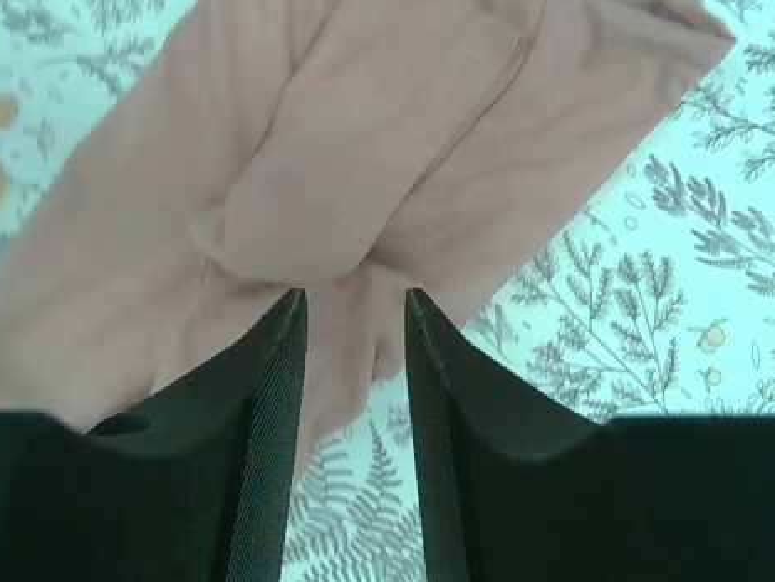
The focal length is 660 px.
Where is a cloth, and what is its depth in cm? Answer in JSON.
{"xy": [405, 76], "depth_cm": 31.3}
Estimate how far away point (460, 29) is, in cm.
32.3
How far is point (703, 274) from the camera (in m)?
0.323
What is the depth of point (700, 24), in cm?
32.0
